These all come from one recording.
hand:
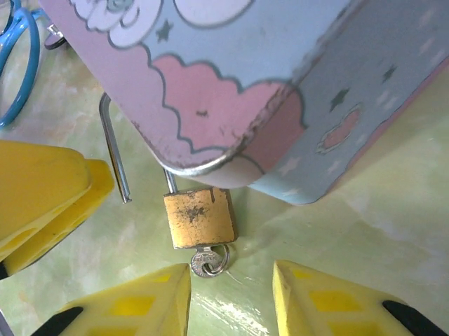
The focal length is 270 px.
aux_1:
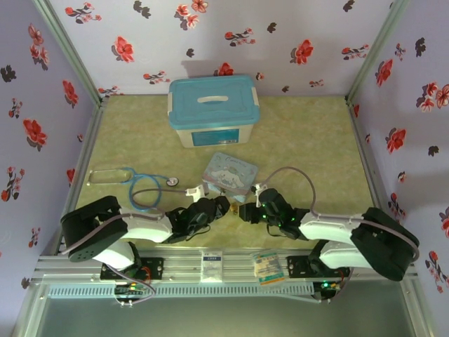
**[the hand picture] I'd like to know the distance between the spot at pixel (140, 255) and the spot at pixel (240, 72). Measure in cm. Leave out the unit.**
13.4

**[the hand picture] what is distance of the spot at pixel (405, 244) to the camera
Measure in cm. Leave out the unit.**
9.3

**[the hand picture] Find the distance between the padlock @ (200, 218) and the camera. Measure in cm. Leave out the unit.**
11.9

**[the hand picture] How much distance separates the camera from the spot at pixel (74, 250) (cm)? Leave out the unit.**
18.7

